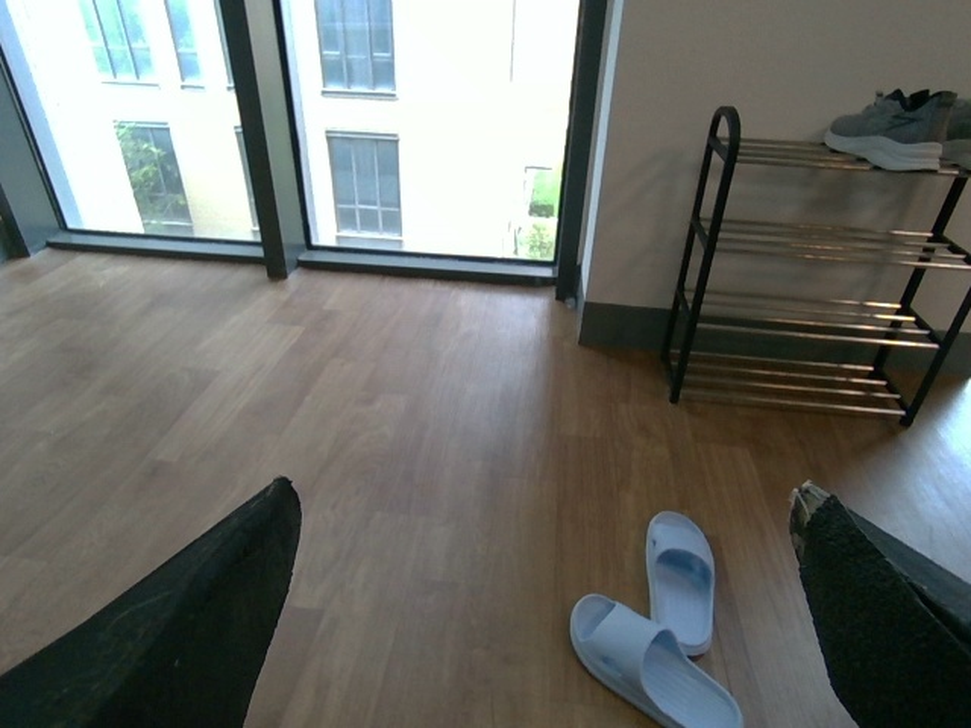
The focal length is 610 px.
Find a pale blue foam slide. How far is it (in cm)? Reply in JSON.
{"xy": [678, 552], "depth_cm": 81.5}
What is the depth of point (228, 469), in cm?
97.8
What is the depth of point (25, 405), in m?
1.138
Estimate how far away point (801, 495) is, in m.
0.098
